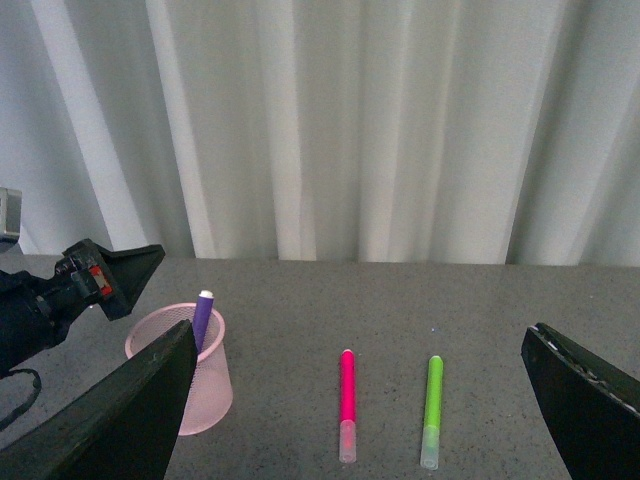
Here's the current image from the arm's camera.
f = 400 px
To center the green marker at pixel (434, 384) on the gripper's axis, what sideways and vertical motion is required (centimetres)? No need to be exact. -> right: 11 cm and down: 27 cm
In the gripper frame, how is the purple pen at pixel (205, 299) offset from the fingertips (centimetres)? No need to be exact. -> left: 10 cm, down: 12 cm and forward: 17 cm
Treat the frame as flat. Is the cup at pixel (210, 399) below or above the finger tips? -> below
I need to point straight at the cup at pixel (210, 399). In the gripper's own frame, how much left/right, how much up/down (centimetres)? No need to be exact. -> left: 11 cm and down: 24 cm
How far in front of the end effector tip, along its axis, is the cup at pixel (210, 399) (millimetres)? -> 173 mm
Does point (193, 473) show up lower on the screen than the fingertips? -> yes
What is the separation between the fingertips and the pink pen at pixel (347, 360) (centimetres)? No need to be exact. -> 37 cm
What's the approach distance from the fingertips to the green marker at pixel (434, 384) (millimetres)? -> 213 mm
